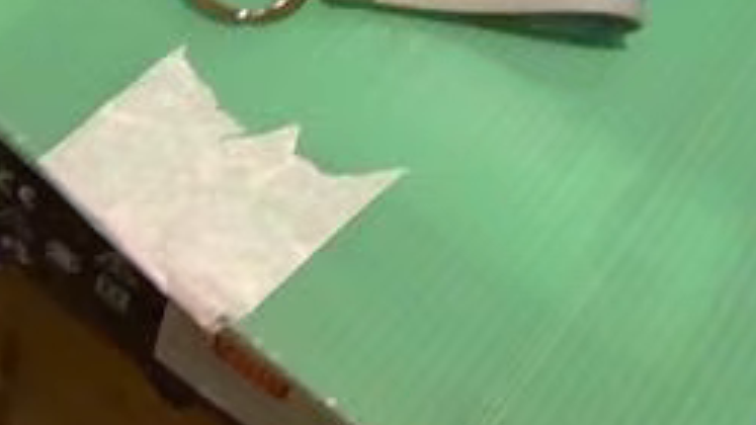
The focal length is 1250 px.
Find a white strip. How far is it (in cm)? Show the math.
Position in the image: (214, 207)
Opposite edges: (134, 85), (306, 257)
Size in pixels = sqrt((306 - 134)^2 + (257 - 85)^2) = 243 px
True size ≈ 4.7 cm
Distance = focal length * true size / size in pixels = 1250 * 4.7 / 243 = 24.2 cm
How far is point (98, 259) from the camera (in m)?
0.231
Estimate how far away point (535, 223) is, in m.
0.233
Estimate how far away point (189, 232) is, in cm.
22.1
